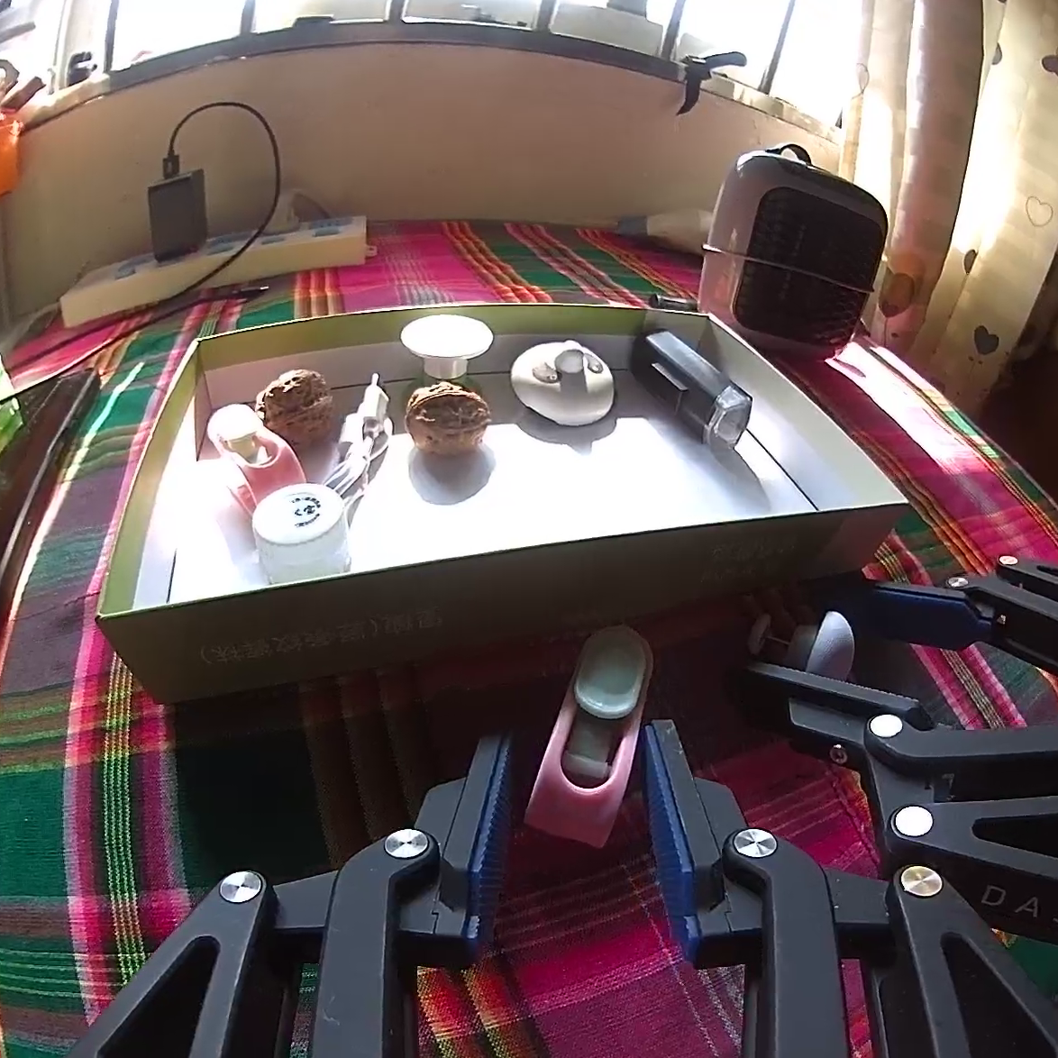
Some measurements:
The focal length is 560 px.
the pink holder at (575,811) grip opening (centimetres) ... 1.7
the box at (530,547) / the pink holder at (575,811) distance (centimetres) ... 5.6
the pink holder at (575,811) distance to camera (centimetres) ... 10.5
estimated depth of the box at (530,547) (centimetres) ... 11.9
